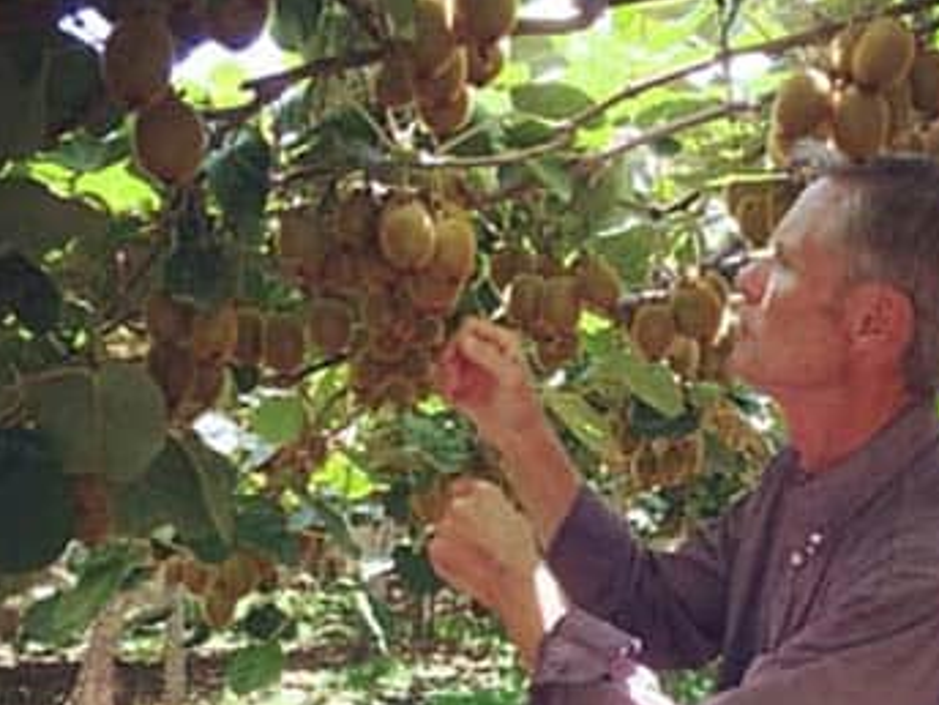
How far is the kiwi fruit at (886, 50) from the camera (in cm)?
172.0
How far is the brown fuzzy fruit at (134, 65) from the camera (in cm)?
108.1
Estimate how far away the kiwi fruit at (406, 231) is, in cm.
186.0
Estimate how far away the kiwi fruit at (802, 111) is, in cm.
183.6
